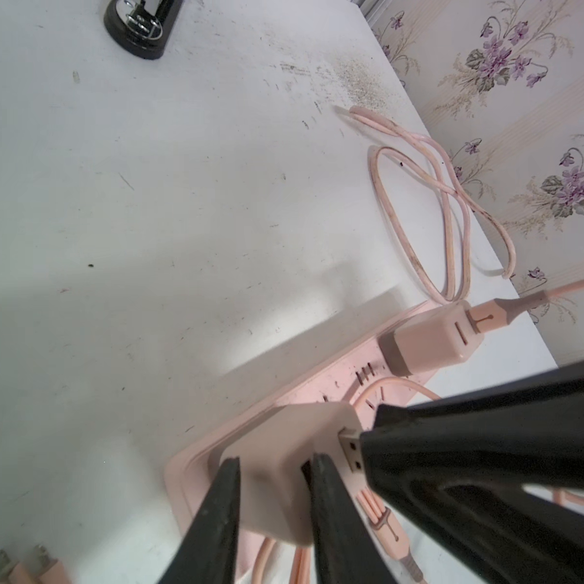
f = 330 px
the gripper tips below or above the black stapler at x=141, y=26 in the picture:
below
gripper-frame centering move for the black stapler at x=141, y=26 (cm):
9 left; 13 up
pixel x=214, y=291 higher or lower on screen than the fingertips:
higher
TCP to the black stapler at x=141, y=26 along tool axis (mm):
195
